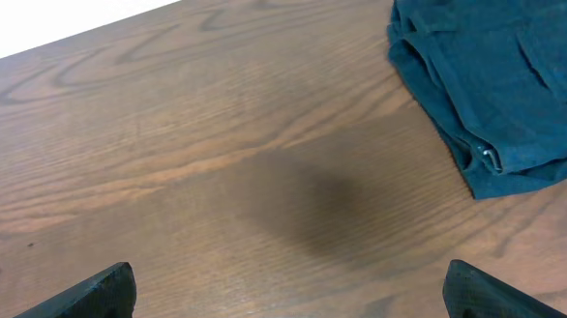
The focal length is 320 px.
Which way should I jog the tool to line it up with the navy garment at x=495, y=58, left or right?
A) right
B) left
A
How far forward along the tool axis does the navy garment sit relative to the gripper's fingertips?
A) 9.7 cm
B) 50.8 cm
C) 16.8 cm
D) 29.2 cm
D
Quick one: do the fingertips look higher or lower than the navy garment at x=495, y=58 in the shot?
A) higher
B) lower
B
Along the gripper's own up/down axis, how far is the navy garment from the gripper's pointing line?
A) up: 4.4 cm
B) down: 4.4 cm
A
